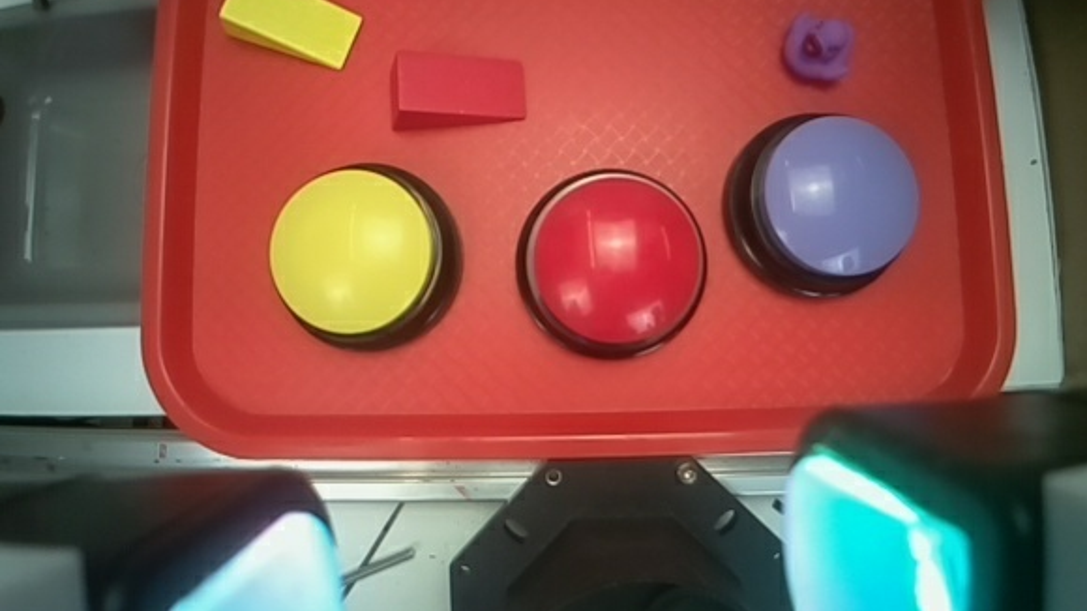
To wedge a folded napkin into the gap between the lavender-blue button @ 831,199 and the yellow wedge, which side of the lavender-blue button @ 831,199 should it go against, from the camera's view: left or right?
left
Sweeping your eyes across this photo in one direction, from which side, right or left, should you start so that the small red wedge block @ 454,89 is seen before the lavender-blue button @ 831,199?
left
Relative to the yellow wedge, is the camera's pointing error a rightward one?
yes
